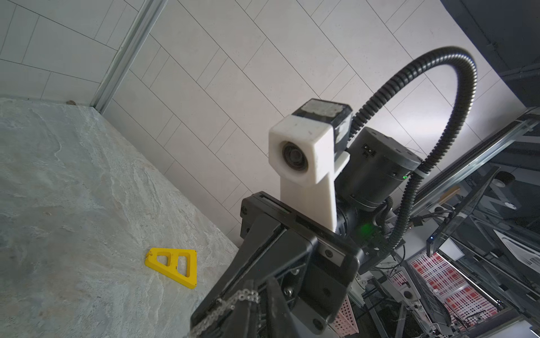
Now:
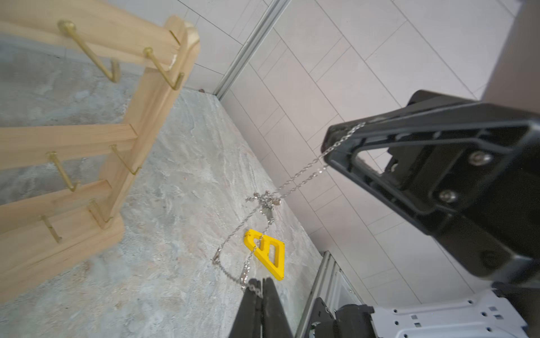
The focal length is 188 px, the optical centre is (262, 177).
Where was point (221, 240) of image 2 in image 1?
[112, 271]
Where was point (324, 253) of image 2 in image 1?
hidden
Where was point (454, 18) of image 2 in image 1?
[298, 39]
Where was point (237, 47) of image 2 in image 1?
[110, 53]
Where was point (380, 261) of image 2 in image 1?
hidden
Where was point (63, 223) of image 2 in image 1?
out of view
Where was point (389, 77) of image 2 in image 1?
[264, 84]
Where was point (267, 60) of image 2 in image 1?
[150, 67]
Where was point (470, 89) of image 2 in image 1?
[317, 92]
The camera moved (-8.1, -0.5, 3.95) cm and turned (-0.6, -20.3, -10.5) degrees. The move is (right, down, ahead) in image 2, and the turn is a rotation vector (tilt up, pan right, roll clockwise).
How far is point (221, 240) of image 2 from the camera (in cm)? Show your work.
In image 1: (112, 271)
Lens distortion: small, but non-square pixels can throw off triangulation
Depth ≈ 39.8 cm
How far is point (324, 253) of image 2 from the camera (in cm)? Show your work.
In image 1: hidden, so can't triangulate
Depth ≈ 68.4 cm
